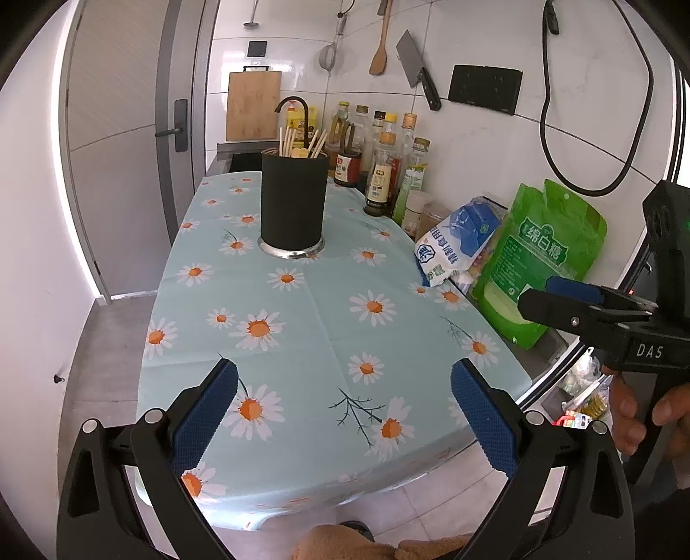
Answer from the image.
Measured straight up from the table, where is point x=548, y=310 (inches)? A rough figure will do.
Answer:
7 inches
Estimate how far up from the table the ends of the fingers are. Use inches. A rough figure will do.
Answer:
5 inches
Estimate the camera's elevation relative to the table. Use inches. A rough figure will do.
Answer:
9 inches
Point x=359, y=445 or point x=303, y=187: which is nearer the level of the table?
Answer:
point x=359, y=445
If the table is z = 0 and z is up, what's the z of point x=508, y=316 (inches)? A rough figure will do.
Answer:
1 inch
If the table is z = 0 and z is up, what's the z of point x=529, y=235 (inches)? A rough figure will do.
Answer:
6 inches
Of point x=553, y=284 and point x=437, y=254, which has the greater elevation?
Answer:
point x=553, y=284
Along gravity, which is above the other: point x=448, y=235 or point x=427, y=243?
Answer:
point x=448, y=235
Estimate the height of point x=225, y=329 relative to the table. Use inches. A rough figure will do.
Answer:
0 inches
